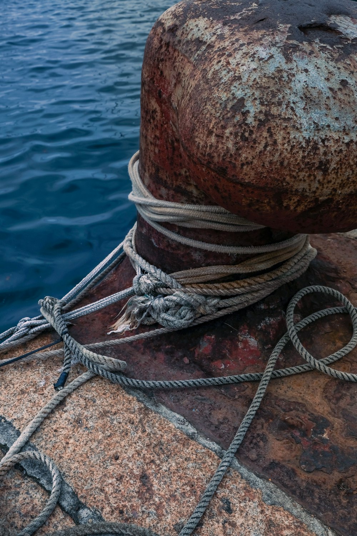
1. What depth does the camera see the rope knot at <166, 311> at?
144.2cm
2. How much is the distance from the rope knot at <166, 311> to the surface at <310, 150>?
49.2cm
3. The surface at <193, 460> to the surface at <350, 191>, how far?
54.0cm
